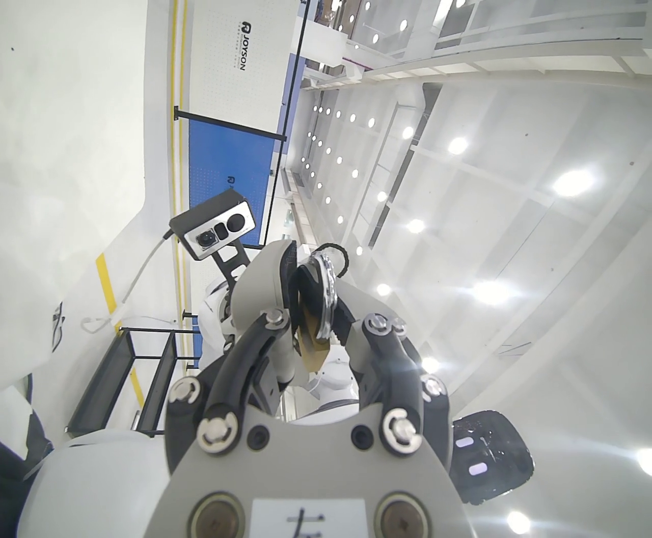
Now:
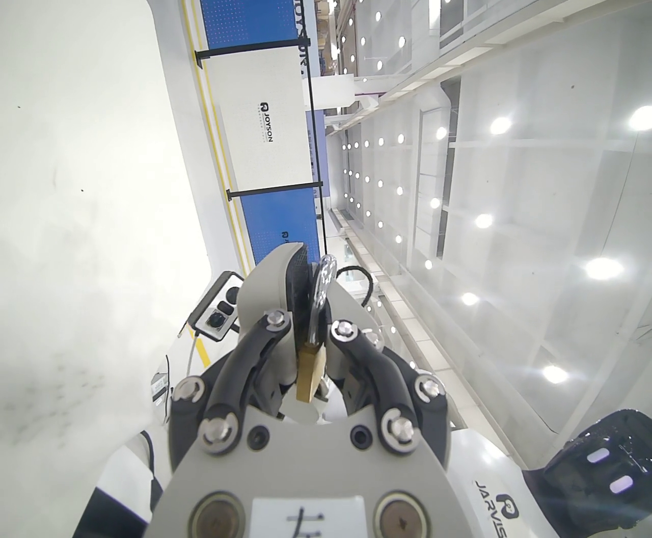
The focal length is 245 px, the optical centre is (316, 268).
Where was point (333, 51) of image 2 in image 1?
[335, 2]
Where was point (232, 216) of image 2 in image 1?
[174, 139]
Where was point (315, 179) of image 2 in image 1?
[279, 131]
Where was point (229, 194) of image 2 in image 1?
[176, 112]
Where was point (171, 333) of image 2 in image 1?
[86, 263]
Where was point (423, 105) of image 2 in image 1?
[401, 98]
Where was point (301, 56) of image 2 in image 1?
out of view
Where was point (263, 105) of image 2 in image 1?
[245, 25]
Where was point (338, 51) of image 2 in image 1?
[340, 3]
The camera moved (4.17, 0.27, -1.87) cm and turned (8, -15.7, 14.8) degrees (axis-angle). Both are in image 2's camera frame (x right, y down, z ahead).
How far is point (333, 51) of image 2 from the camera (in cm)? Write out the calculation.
Same point in image 1: (335, 2)
Lens distortion: too large to triangulate
Depth by eye ≈ 1048.0 cm
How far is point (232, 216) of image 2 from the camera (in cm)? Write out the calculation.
Same point in image 1: (174, 139)
Lens distortion: small
With the camera's turn undone = (174, 139) rotated by (-8, 15.7, -14.8) degrees = (238, 217)
Shift in x = 238 - 232 = 6 px, too small to triangulate
Depth by eye ≈ 308.8 cm
